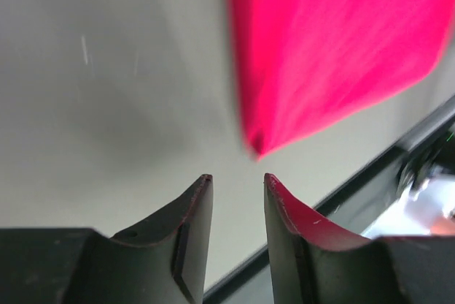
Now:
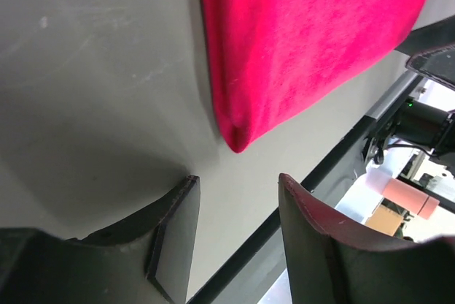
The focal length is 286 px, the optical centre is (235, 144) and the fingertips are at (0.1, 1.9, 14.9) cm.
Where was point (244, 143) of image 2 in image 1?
[262, 152]
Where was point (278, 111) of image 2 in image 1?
[294, 126]
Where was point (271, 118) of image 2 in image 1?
[288, 131]
